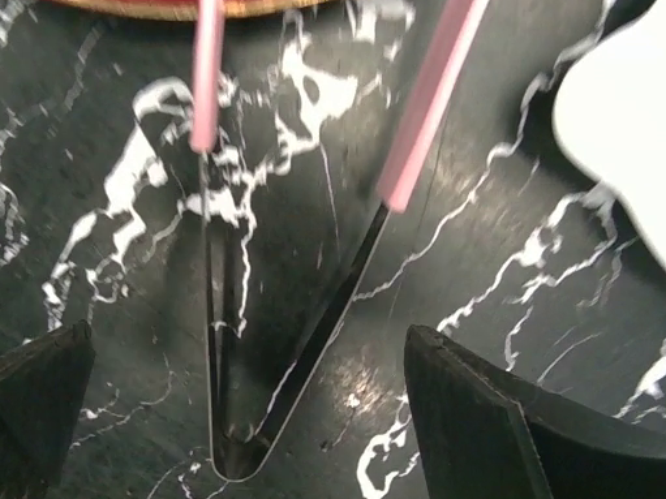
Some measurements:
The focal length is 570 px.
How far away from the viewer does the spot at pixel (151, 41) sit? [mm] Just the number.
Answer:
183
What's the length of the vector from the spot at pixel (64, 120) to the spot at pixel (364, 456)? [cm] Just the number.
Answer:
16.2
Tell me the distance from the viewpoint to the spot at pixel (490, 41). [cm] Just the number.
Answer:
19.1
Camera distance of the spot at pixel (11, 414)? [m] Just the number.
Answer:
0.097
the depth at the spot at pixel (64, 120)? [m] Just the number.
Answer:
0.185
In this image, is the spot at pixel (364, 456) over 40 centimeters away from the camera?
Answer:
nope
